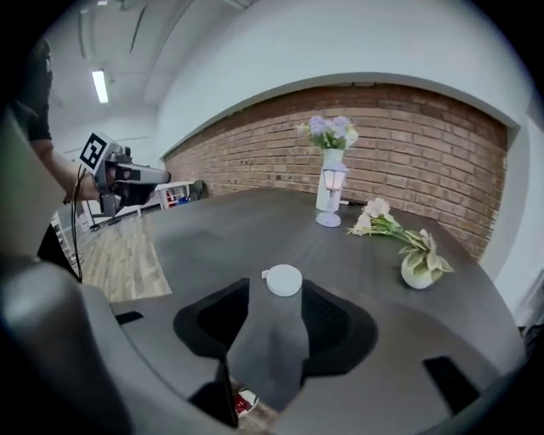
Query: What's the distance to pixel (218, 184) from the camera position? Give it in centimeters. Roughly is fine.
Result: 140 centimeters.
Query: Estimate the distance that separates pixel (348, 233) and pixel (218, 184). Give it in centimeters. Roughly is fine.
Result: 145 centimeters.
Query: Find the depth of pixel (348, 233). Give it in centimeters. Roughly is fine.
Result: 31 centimeters.
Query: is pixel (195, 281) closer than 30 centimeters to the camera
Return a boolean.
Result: True
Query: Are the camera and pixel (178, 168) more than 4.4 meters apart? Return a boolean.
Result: False
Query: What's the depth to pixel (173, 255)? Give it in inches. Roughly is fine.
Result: 9 inches.
